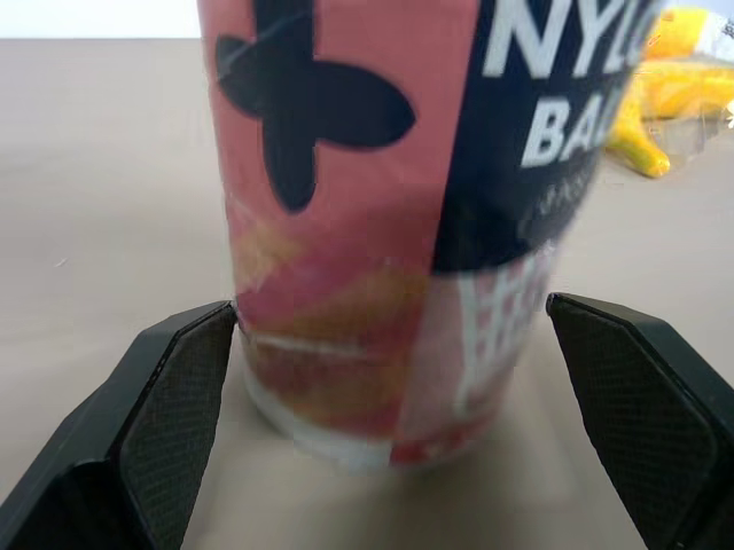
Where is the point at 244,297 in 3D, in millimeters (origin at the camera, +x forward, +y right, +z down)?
(79, -22, 4)

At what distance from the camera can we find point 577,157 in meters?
0.06

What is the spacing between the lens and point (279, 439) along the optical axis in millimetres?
97

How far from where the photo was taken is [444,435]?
8.8 cm

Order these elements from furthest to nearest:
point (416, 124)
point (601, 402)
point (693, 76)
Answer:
point (693, 76) > point (601, 402) > point (416, 124)

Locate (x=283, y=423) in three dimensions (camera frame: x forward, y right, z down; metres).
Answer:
(0.094, -0.018, 0.031)

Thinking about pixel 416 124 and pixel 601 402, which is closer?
pixel 416 124

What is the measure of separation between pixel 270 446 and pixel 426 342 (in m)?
0.05

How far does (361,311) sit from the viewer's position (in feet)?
0.22

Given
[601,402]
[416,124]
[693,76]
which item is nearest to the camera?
[416,124]

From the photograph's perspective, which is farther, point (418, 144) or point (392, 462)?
point (392, 462)

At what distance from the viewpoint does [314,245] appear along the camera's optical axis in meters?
0.06

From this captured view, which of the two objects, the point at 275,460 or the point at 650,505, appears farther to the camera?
the point at 275,460

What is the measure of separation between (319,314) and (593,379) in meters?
0.05

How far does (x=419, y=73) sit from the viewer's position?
0.169ft

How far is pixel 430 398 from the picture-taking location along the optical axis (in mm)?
80

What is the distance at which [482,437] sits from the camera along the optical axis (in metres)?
0.10

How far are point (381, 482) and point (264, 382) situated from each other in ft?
0.10

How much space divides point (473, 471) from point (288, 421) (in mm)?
40

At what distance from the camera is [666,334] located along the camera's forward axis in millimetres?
71

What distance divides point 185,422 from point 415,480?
48 mm

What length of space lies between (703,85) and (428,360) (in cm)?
29.8

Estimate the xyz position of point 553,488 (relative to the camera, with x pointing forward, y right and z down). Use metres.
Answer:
(0.089, 0.037, 0.043)
